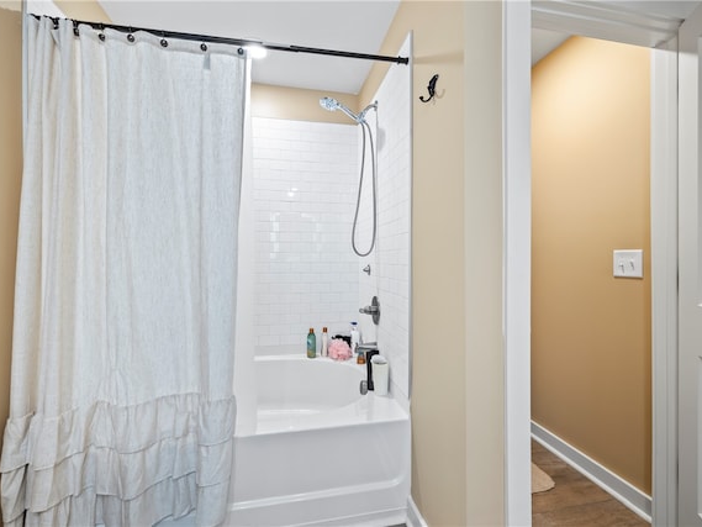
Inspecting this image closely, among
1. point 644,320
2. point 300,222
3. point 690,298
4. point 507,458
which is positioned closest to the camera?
point 507,458

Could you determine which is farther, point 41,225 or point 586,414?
point 586,414

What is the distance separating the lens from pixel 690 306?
136cm

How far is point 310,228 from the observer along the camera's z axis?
9.20 feet

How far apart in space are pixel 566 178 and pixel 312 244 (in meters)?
1.68

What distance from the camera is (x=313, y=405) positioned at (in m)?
2.55

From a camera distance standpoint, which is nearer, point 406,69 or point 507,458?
point 507,458

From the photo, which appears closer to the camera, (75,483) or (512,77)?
(512,77)

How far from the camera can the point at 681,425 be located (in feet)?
4.63

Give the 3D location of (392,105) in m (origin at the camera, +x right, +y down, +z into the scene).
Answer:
(0.23, -0.86, 2.04)

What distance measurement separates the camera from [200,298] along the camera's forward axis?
150 centimetres

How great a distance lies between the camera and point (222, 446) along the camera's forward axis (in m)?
1.47

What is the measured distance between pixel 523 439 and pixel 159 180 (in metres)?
1.58

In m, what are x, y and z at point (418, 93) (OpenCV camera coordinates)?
(0.30, -0.74, 1.64)

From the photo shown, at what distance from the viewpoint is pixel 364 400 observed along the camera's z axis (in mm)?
1887

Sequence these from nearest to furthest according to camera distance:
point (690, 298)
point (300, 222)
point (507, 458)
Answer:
point (507, 458) < point (690, 298) < point (300, 222)

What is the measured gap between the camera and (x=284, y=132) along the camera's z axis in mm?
2759

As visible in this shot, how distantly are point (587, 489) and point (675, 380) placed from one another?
79cm

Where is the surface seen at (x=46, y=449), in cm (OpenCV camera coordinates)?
(-108, 66, 133)

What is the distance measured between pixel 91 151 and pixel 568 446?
2699 mm

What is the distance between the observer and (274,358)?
2632 mm

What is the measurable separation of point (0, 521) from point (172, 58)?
1840mm

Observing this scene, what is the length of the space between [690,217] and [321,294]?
2.09m
